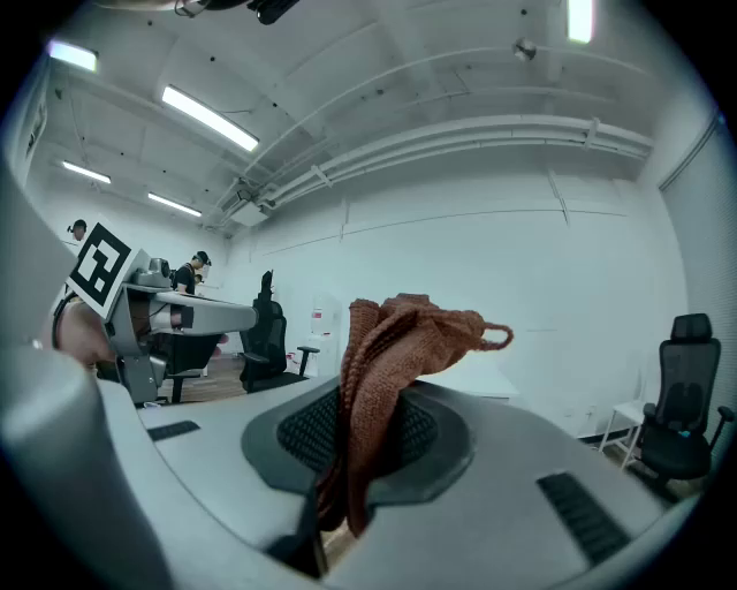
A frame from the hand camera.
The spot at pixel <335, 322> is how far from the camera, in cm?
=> 200.2 cm
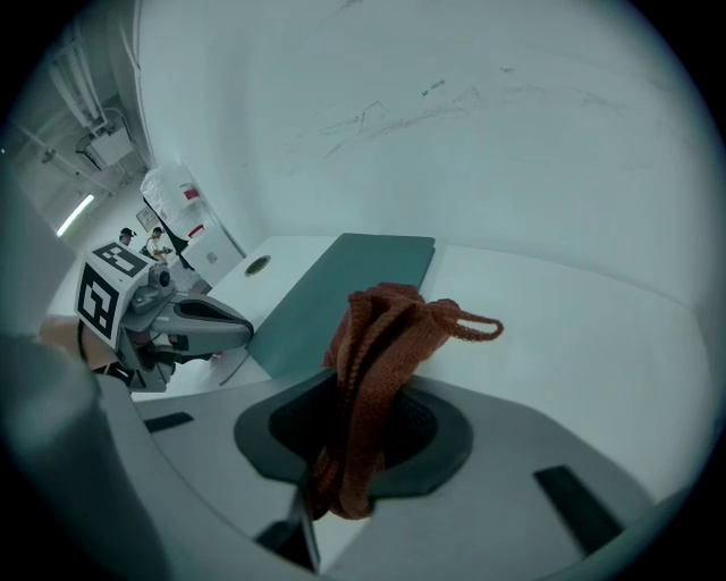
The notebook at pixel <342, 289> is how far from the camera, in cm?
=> 18.7 cm
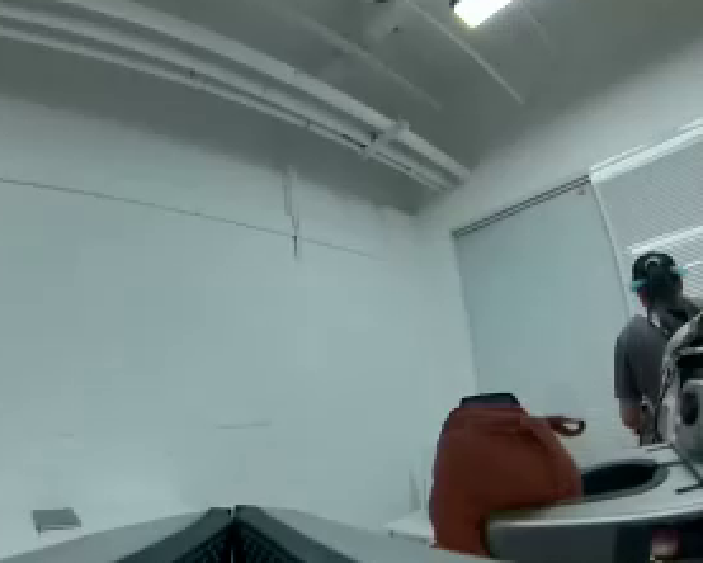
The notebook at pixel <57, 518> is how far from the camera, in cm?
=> 88.9 cm
